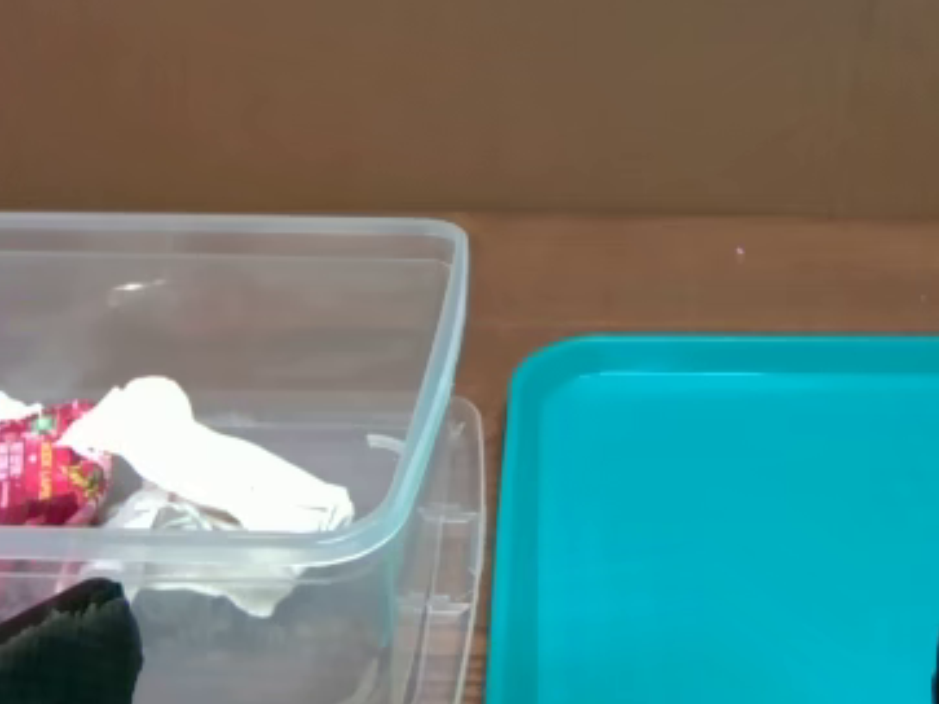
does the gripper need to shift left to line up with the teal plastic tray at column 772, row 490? No
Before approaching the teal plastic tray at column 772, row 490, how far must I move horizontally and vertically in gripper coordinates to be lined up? 10.0 centimeters right, 14.7 centimeters down
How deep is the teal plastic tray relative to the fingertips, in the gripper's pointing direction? 22.1 centimeters
